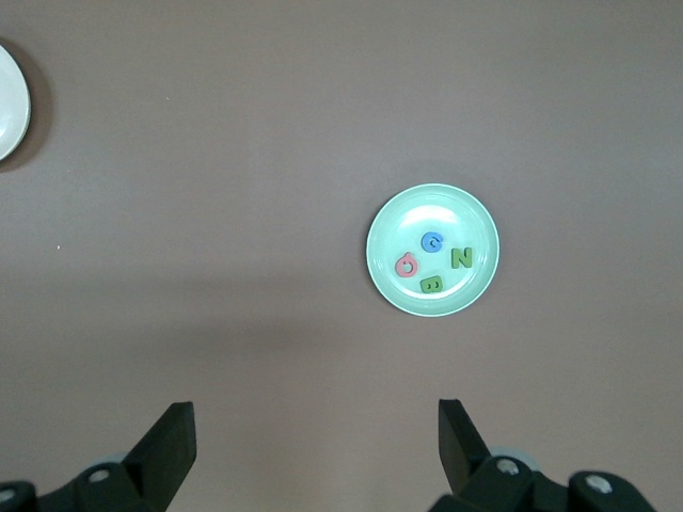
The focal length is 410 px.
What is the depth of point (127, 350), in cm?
64.1
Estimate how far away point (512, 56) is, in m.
0.606
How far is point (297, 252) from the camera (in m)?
0.630
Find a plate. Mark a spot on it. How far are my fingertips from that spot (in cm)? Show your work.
Where the fingertips would meet: pixel (316, 408), depth ≈ 16.4 cm
Plate: pixel (432, 251), depth ≈ 62.8 cm
Ahead = object depth − fingertip depth = 62.8 − 16.4 = 46.4 cm
Right of the fingertips ≈ 14.5 cm
Down from the fingertips ≈ -7.0 cm
Straight-line distance = √(ahead² + right² + down²) = √(46.4² + 14.5² + (-7.0)²) = 49.1 cm
